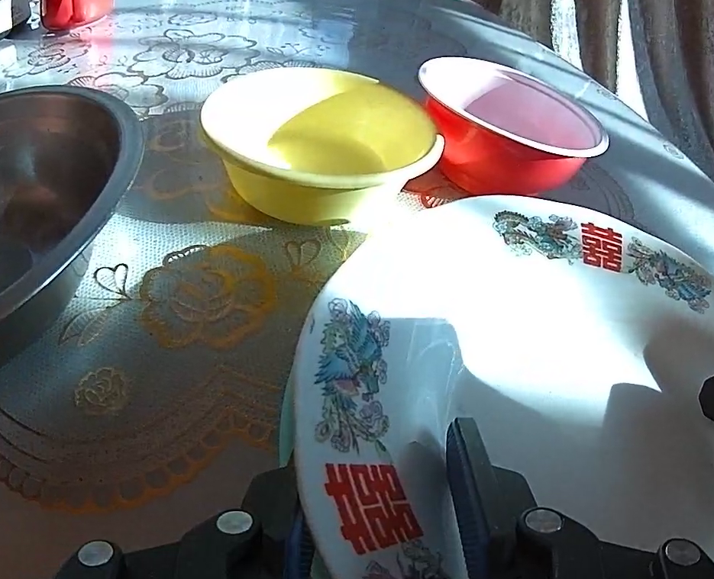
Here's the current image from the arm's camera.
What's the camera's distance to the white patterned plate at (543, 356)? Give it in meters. The camera is 0.162 m from the white patterned plate at (543, 356).
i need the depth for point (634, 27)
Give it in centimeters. That's 82.4 cm.
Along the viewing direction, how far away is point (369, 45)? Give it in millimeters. 417 mm.
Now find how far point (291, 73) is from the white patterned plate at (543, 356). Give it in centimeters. approx 19.7 cm
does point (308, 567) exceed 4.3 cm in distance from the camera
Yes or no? Yes
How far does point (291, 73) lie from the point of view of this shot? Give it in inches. I'd estimate 9.5 in.
